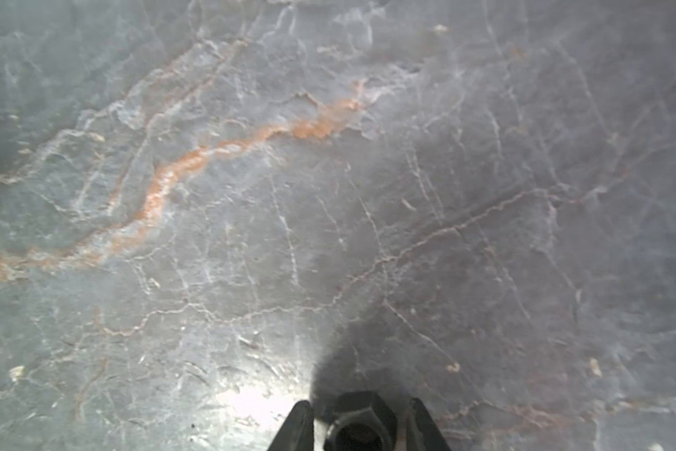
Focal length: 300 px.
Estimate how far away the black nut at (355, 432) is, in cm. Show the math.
True size: about 2.0 cm
Edges: (330, 425), (394, 444)
Size in pixels = sqrt((394 - 330)^2 + (444 - 425)^2) = 67 px
Depth = focal length * true size / size in pixels = 300 * 2.0 / 67 = 9.0 cm
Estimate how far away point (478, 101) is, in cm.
8.6
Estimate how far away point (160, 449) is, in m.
0.11
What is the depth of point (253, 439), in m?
0.11
